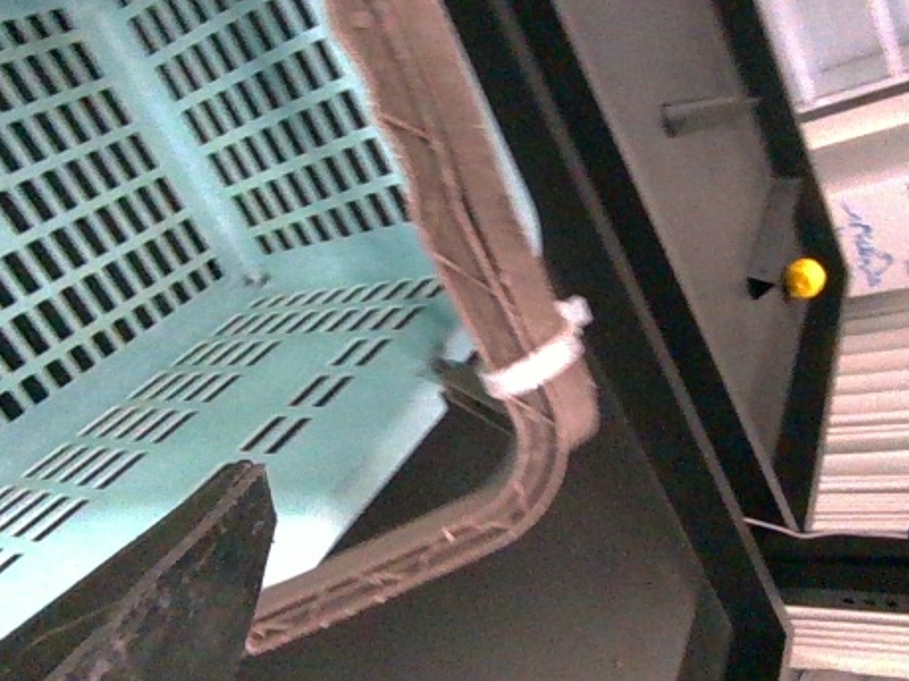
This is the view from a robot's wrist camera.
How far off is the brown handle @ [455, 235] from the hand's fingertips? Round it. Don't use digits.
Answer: Eleven centimetres.
